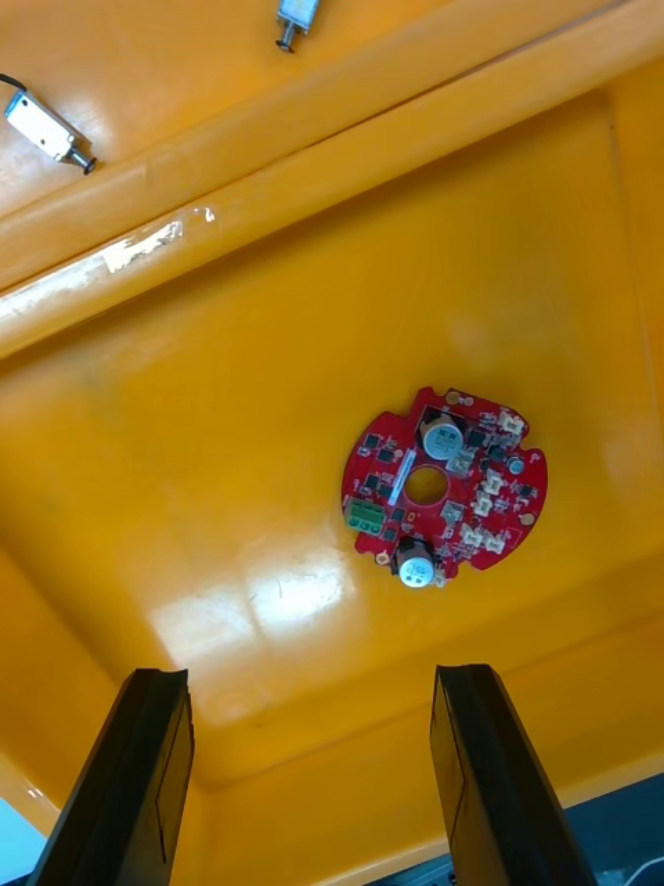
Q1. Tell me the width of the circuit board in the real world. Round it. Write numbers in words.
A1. Nine centimetres.

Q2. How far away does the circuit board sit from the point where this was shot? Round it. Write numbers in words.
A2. Twenty-five centimetres.

